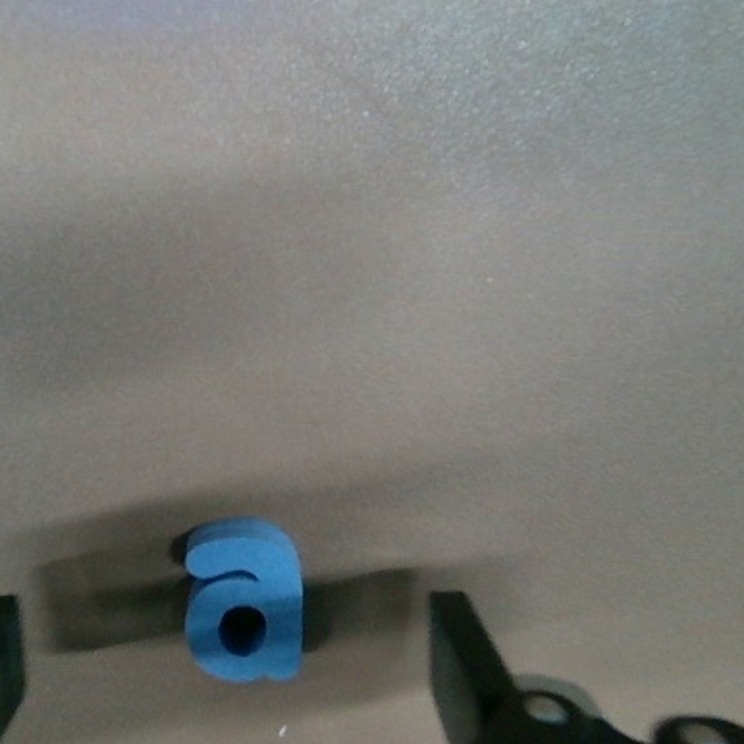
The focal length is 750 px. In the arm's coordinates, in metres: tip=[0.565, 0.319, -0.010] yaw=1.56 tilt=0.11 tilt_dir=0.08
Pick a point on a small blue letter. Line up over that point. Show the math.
Small blue letter: pixel (243, 613)
Where the gripper would land: (226, 607)
Offset right in the image ~ 0.004 m
Offset up in the image ~ 0.002 m
Image right, in the arm's axes = (cos(yaw), sin(yaw)) = (cos(1.56), sin(1.56)) = (0.011, 1.000)
Image up, in the arm's axes = (-sin(yaw), cos(yaw)) = (-1.000, 0.011)
Move = offset right * image right + offset up * image up = 0.004 * (0.011, 1.000) + 0.002 * (-1.000, 0.011) = (-0.002, 0.004) m
Target = tip + move = (0.565, 0.319) + (-0.002, 0.004) = (0.563, 0.323) m
Length of the move = sqrt((-0.002)**2 + 0.004**2) = 0.004 m
Lined up before the move (within 0.02 m)? 0.004 < 0.02, so yes
